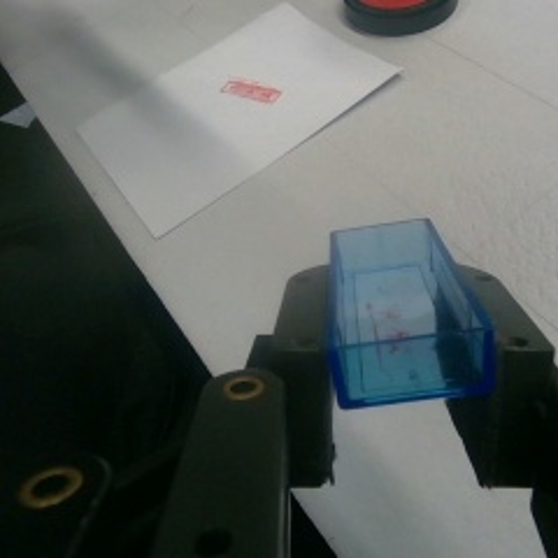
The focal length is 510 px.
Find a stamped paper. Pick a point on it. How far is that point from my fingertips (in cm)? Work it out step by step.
Where the fingertips would meet: at (383, 307), depth ≈ 11.2 cm
Stamped paper: at (235, 110), depth ≈ 27.3 cm
Ahead = object depth − fingertip depth = 27.3 − 11.2 = 16.1 cm
Right of the fingertips ≈ -6.7 cm
Down from the fingertips ≈ -9.7 cm
Total distance = √(ahead² + right² + down²) = √(16.1² + (-6.7)² + (-9.7)²) = 20.0 cm
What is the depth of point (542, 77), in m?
0.25
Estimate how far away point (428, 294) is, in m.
0.10
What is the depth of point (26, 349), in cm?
22.5
